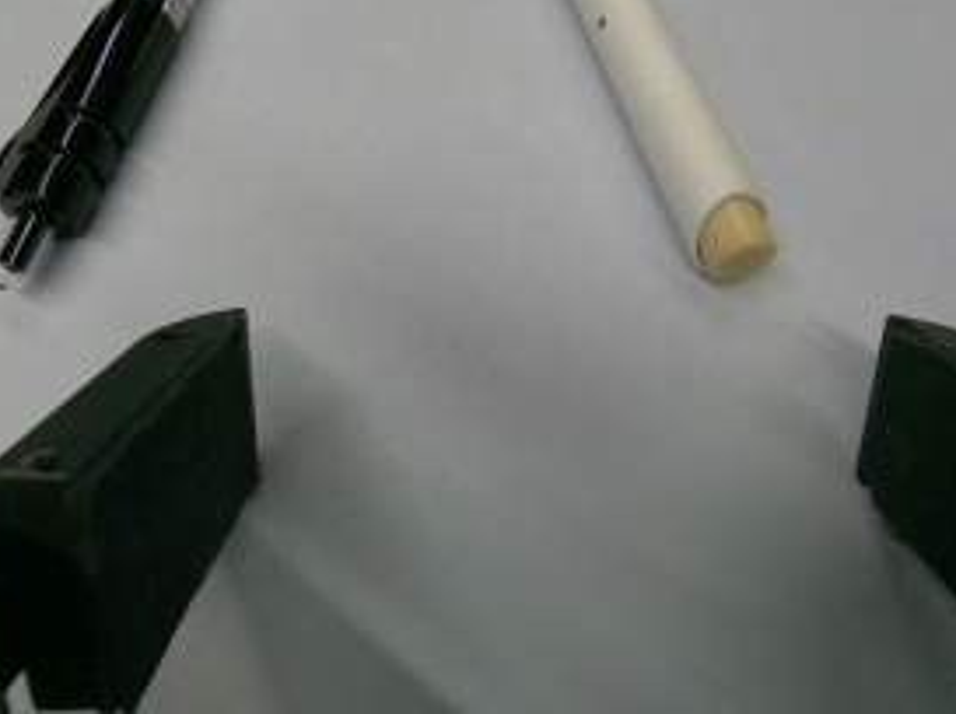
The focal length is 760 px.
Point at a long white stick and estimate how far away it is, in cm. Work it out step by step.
Pixel: (642, 68)
Endpoints: (612, 86), (677, 53)
Span in pixels = √((677 - 612)² + (86 - 53)²) = 73 px
True span ≈ 1.1 cm
Distance from the camera = focal length · true span / span in pixels = 760 · 1.1 / 73 = 11.5 cm
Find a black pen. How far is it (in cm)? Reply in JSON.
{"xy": [117, 68], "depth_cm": 12.4}
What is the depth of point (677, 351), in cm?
11.1
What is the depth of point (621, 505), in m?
0.10
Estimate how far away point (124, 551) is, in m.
0.06
